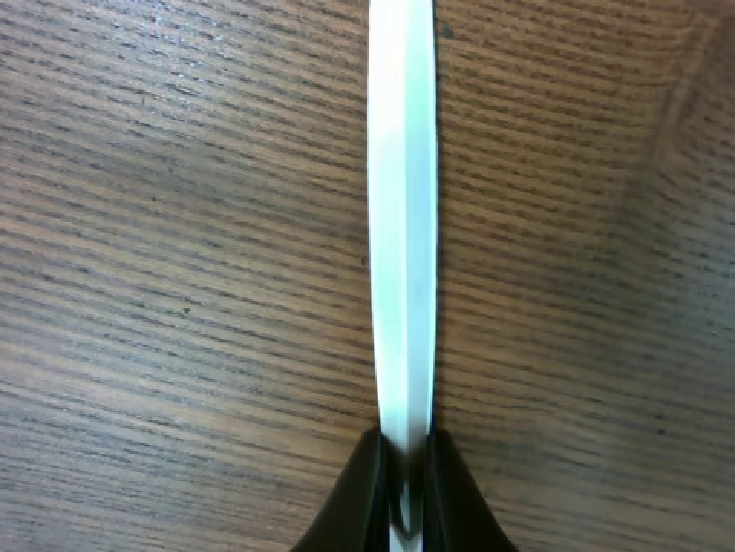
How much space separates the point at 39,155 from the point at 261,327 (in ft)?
0.151

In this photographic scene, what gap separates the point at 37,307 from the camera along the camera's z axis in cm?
9.5

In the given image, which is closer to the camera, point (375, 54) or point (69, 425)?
point (375, 54)

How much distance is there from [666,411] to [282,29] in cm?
9.7

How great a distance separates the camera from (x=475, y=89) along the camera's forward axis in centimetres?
7.8

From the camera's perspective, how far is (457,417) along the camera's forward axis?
0.311 feet

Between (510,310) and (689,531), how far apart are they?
0.065 metres

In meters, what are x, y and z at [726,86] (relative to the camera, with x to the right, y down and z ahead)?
(0.057, -0.030, 0.074)

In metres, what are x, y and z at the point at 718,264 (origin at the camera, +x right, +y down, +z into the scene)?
(0.062, -0.002, 0.082)

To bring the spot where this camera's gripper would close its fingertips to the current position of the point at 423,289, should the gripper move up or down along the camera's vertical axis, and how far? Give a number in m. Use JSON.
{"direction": "up", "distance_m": 0.032}

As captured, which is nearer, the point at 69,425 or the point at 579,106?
the point at 579,106

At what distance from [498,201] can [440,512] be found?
4.9 cm

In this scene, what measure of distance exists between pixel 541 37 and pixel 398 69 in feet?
0.074

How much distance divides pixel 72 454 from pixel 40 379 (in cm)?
1.7

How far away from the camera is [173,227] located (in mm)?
89

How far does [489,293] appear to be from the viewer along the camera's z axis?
0.286 ft

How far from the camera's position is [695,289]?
8.4 centimetres

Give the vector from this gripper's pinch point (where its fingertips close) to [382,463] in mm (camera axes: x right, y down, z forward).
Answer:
(-5, -5, -17)

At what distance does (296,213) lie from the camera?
0.086 m

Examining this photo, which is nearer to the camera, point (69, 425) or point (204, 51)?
point (204, 51)

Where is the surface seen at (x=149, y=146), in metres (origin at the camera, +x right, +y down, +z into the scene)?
(-0.036, -0.021, 0.085)

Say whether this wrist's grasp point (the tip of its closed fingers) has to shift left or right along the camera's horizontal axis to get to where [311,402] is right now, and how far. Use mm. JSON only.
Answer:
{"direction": "left", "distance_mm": 18}

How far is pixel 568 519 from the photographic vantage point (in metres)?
0.100

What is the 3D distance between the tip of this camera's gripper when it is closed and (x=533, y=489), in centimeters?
2.8

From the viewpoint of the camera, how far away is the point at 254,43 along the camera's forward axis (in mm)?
79
